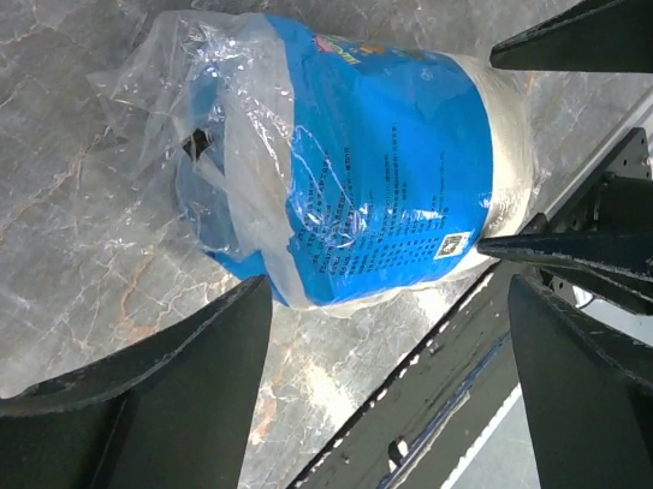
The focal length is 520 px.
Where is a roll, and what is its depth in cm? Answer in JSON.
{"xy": [360, 164], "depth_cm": 17.3}
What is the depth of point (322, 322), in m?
0.306
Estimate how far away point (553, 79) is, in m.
0.424
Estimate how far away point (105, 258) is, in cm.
22.3
